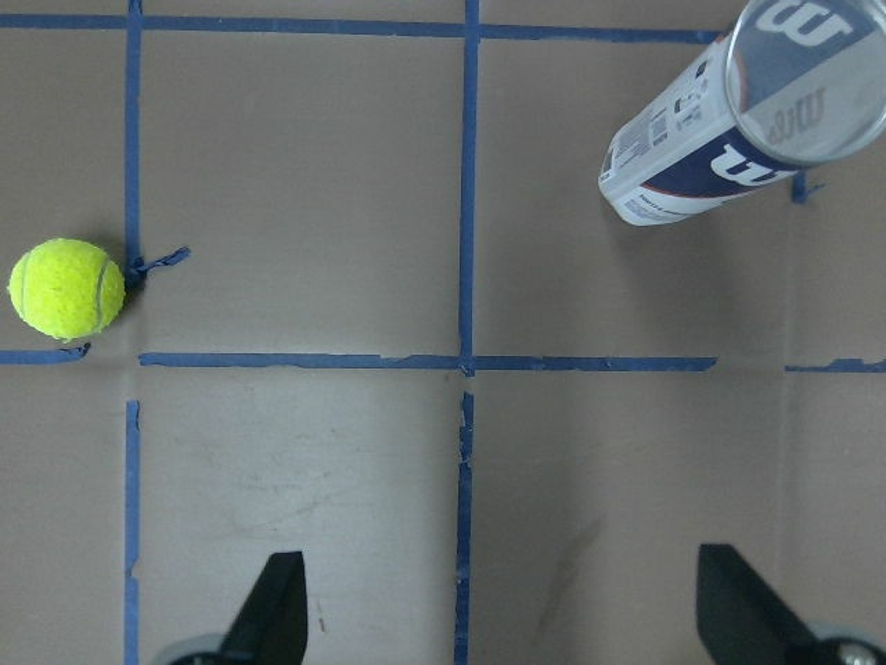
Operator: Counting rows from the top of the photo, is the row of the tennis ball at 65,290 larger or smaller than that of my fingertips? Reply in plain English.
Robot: The row number is smaller for the tennis ball at 65,290.
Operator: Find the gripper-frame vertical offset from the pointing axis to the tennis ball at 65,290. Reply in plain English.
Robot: The gripper's vertical error to the tennis ball at 65,290, expressed in its own frame, is 60 millimeters up.
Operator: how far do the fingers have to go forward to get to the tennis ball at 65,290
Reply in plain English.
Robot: The remaining forward travel before the fingers are even with the tennis ball at 65,290 is 249 millimeters.
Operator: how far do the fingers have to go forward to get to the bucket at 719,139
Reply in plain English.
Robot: The remaining forward travel before the fingers are even with the bucket at 719,139 is 149 millimeters.
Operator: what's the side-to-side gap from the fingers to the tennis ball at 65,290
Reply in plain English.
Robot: The arm's lateral step to align the jaws with the tennis ball at 65,290 is 252 millimeters left.
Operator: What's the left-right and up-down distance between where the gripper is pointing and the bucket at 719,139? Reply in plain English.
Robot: The in-plane displacement between the gripper axis and the bucket at 719,139 amounts to 113 millimeters right and 133 millimeters up.
